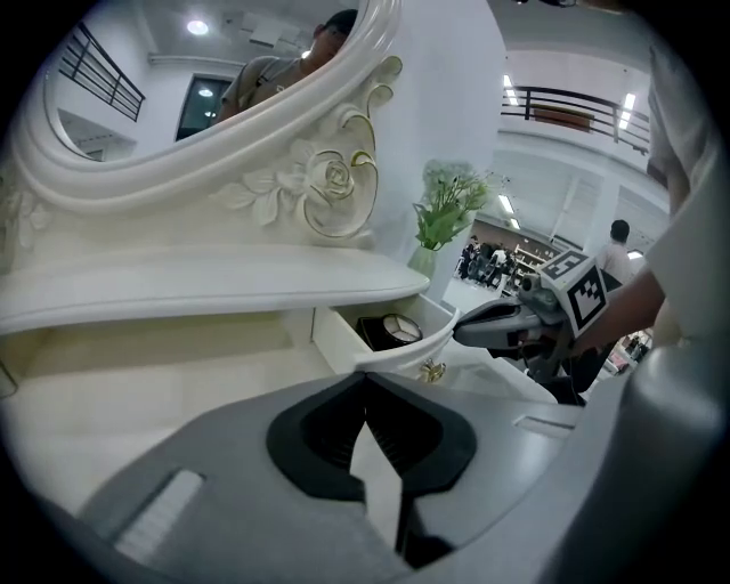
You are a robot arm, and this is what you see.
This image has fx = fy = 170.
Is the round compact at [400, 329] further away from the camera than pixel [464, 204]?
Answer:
nope
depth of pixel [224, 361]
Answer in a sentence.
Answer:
From the viewpoint of this photo, pixel [224, 361] is 14.0 cm away.
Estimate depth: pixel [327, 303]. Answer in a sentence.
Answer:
As far as I can tell, pixel [327, 303] is 13.3 cm from the camera.
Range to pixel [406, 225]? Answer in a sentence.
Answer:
Pixel [406, 225] is at a depth of 36.5 cm.
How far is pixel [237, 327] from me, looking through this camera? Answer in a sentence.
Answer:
The camera sees pixel [237, 327] at a depth of 18.1 cm.
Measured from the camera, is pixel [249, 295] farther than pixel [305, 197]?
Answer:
nope
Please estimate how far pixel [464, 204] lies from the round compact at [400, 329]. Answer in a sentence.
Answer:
The estimated distance from the round compact at [400, 329] to pixel [464, 204] is 24.1 cm.
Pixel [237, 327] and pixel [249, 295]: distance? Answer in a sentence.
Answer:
Pixel [249, 295] lies at a distance from pixel [237, 327] of about 12.0 cm.
